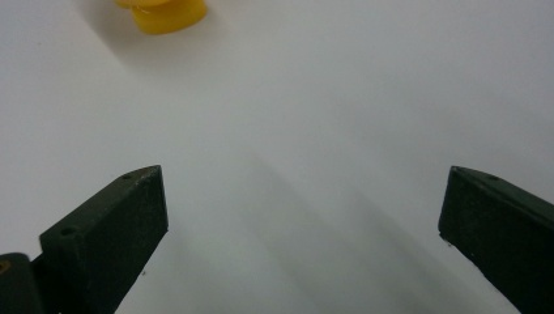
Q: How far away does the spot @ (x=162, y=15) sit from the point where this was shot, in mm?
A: 187
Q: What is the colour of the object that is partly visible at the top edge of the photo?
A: Yellow-orange
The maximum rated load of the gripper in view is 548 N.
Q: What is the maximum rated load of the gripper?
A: The maximum rated load of the gripper is 548 N.
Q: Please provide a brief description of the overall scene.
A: The dark fingers of a gripper extend into view from the left and right sides above a plain, pale surface with soft shadows. A small, rounded yellow object is partly visible at the top edge, towards the left. The area between the fingers is empty.
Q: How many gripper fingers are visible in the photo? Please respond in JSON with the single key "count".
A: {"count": 2}
